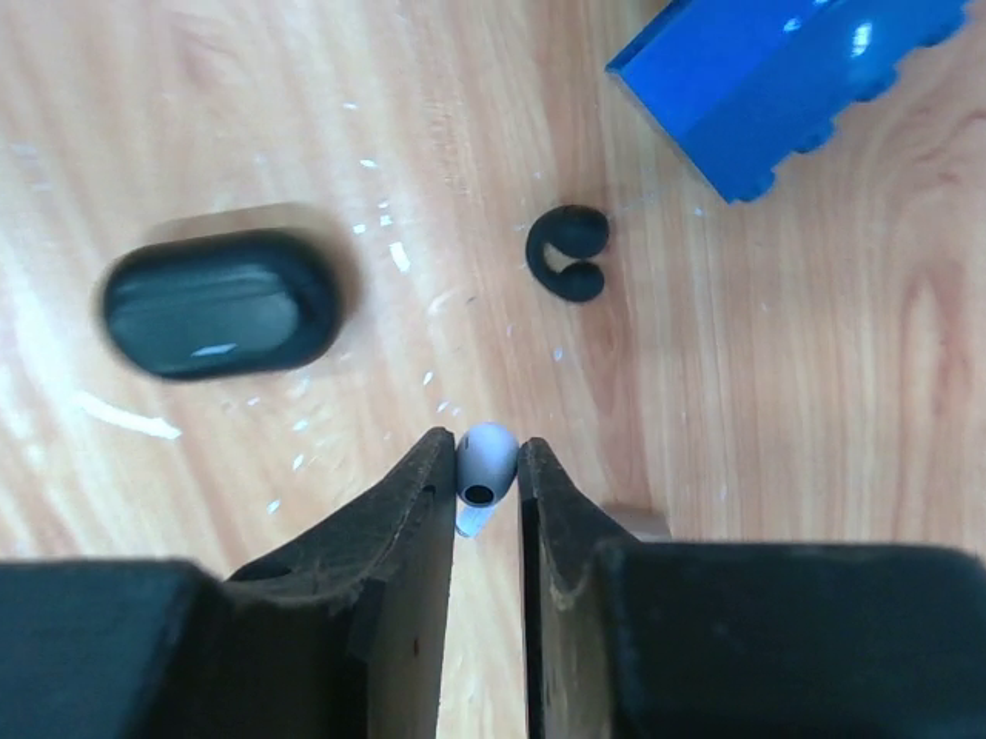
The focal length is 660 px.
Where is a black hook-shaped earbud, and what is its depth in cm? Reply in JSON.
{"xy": [570, 227], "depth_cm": 17.1}
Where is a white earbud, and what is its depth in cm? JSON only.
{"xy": [489, 447], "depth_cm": 14.0}
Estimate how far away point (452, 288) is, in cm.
19.1
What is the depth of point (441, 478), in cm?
11.7
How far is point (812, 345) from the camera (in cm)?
19.6
